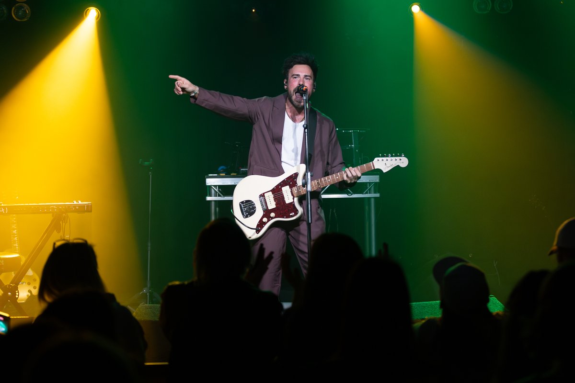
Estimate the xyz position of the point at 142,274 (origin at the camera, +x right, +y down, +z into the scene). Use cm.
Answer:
(-202, 116, 745)

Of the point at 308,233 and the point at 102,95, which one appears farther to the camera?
the point at 102,95

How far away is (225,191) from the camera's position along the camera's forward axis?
7.07 meters

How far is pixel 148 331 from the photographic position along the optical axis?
13.4 feet

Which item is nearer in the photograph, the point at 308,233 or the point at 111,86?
the point at 308,233

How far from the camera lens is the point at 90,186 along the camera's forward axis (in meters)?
7.40

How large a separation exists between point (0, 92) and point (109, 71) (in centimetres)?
141

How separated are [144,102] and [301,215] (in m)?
3.63

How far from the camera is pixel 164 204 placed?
746 centimetres

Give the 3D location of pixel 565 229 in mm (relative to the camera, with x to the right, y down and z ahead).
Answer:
(1379, 186, 2646)

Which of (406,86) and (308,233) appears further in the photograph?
(406,86)

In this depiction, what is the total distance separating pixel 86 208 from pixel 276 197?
2318 mm

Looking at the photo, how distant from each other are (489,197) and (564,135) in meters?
1.22

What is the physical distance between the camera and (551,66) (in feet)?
23.1

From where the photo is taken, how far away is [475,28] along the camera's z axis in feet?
23.5

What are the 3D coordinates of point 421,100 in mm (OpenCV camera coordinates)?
(1874, -1273, 7445)

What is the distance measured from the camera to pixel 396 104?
7.55 m

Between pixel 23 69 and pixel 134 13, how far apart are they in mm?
1632

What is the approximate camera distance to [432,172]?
7477 mm

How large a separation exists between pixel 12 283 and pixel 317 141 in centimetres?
344

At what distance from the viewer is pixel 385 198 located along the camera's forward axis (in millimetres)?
7516
